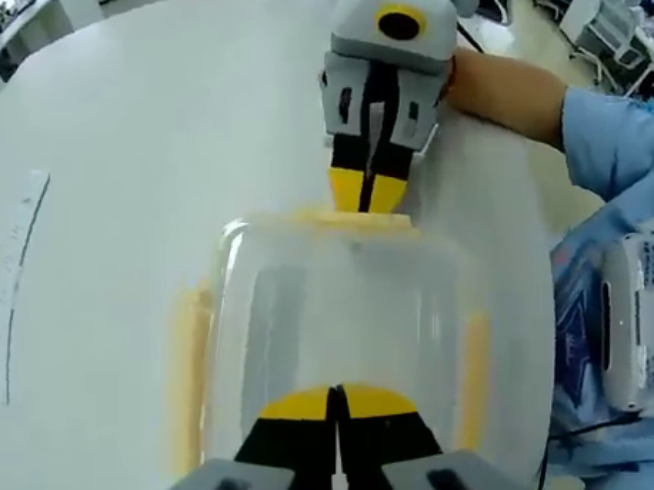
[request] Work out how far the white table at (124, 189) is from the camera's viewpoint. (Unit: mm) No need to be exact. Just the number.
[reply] 247
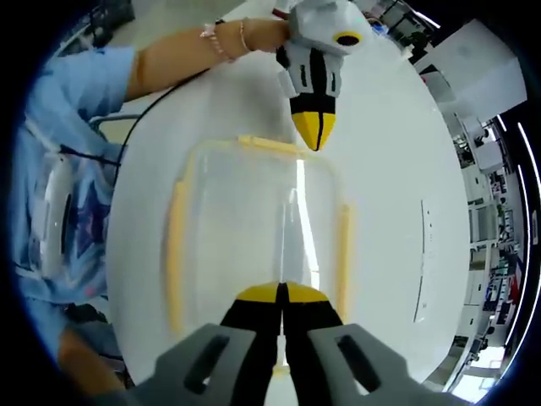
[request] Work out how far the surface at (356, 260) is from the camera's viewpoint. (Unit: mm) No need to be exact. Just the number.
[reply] 239
